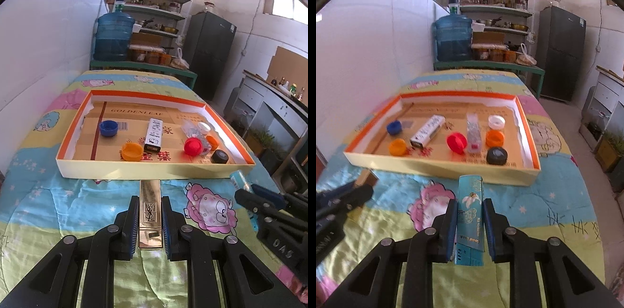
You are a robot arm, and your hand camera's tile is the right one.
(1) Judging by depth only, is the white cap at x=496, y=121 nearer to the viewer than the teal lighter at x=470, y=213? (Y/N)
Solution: N
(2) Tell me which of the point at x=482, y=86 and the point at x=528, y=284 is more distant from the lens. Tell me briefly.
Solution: The point at x=482, y=86, I'd say.
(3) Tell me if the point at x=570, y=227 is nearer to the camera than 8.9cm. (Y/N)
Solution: N
